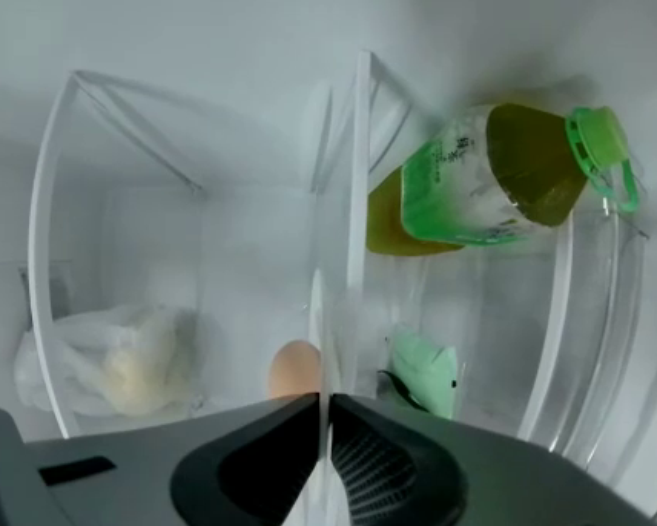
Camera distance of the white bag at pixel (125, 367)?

7.8 in, roughly.

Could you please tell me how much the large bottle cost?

Sorry, I can't tell from the photo.

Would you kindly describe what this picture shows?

A gripper reaches into a white compartment with clear bins, where there is a large green-capped bottle of yellowish liquid, a white plastic bag, an egg-like object and a pale green item.

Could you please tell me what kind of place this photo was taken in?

It looks like the inside of a refrigerator, with clear plastic bins or drawers.

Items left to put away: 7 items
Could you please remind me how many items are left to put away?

7 items

